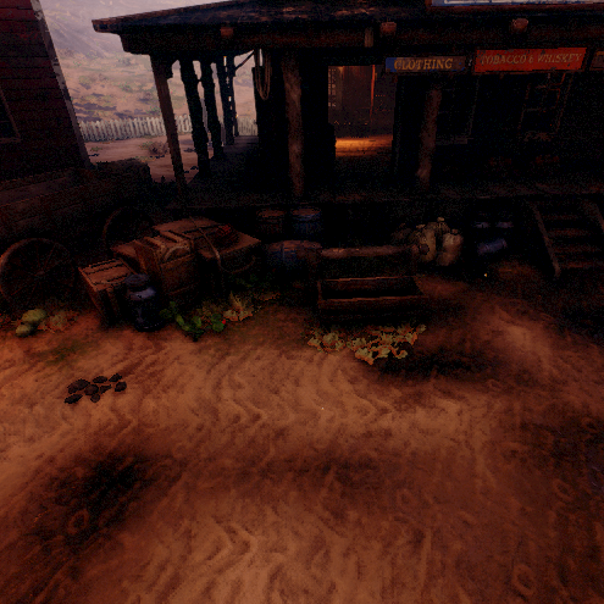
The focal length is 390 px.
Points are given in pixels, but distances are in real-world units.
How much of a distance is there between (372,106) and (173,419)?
1465 cm

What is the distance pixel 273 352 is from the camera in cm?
522

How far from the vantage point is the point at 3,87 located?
9774mm

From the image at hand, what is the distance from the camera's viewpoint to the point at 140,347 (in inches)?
215

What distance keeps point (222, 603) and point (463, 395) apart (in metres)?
3.13

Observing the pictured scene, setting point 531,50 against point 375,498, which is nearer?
point 375,498

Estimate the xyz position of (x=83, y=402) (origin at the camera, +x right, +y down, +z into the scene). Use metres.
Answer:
(-2.52, 1.18, 4.55)

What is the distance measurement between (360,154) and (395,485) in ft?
34.7

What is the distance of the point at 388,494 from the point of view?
331 cm

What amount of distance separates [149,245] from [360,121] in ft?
40.7

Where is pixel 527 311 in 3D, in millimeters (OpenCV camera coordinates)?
(3466, 168, 5843)

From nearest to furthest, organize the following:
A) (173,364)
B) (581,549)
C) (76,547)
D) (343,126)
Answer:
(581,549)
(76,547)
(173,364)
(343,126)

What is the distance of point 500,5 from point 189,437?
7.61 metres

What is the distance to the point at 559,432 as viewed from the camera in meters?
3.79

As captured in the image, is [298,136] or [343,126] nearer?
[298,136]

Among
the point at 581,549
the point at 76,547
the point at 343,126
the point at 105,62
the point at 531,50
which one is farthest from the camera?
the point at 105,62

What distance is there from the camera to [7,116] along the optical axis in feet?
33.3

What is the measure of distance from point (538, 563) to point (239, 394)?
3.21m

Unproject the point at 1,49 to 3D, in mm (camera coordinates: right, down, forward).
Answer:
(-6720, -5616, 9546)

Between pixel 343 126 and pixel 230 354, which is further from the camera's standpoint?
pixel 343 126

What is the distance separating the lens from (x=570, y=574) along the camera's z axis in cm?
266

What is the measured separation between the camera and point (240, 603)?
262 cm

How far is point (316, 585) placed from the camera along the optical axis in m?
2.69
